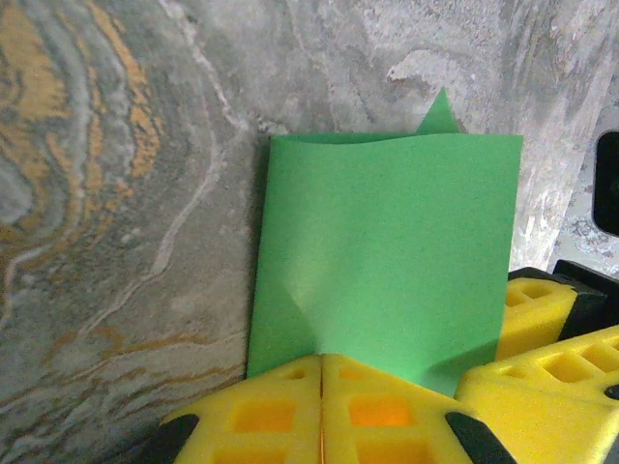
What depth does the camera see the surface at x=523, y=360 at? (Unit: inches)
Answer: 4.4 inches
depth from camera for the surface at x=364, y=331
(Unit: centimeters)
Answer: 9.6 centimeters
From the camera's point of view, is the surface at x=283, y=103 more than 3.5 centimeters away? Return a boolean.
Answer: True
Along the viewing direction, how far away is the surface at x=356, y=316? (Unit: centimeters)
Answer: 9.2 centimeters
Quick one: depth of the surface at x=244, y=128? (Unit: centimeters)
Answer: 5.8 centimeters
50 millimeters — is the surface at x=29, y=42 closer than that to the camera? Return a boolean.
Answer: True
